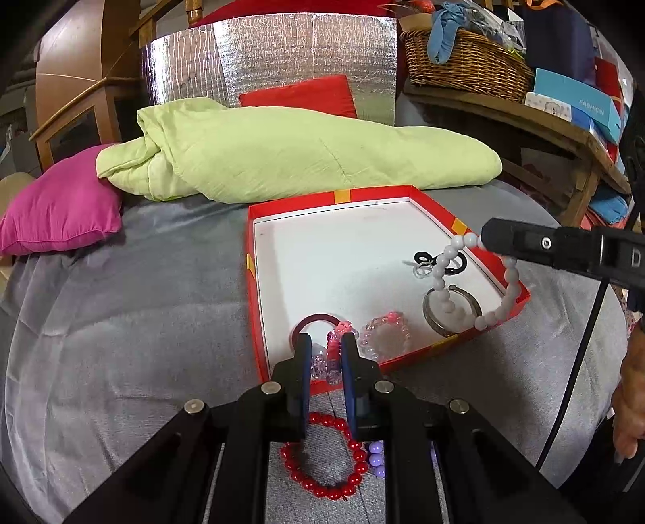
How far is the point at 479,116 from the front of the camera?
527 mm

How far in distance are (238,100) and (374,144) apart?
68.0 cm

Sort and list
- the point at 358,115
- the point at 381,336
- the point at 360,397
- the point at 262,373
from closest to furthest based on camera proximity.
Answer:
the point at 360,397, the point at 262,373, the point at 381,336, the point at 358,115

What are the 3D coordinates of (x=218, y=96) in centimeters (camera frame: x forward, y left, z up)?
(68.7, 38.9, 68.0)

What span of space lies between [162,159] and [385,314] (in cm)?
41.8

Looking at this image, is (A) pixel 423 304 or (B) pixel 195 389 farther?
(A) pixel 423 304

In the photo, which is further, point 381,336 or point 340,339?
point 381,336

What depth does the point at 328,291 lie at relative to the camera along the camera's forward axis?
0.245m

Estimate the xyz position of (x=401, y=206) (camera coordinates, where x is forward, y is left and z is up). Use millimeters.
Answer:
(371, -126, 113)

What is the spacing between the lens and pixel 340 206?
36.4cm

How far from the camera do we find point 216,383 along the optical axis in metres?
0.180

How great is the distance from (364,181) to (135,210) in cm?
45.4

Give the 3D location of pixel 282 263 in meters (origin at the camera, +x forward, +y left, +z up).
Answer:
(0.281, 0.046, 0.016)

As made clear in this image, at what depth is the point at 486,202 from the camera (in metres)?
0.413

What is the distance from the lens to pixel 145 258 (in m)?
0.326

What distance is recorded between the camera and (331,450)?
5.58 inches

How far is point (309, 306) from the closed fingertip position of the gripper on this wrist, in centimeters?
10.2

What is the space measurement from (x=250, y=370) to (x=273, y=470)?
0.282 feet

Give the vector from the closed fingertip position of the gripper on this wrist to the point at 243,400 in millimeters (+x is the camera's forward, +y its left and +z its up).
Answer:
(-58, 26, -6)

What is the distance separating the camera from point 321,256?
0.284 m

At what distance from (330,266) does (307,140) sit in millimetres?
233

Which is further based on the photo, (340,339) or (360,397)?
(340,339)

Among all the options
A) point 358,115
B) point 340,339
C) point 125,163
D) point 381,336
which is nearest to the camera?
point 340,339

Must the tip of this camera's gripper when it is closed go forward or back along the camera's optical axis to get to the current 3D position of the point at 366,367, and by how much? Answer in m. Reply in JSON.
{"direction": "back", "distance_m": 0.037}

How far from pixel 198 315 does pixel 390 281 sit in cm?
20.4

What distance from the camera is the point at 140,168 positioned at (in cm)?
32.2

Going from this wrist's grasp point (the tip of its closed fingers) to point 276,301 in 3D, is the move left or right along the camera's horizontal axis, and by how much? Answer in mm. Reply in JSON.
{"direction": "left", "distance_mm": 44}
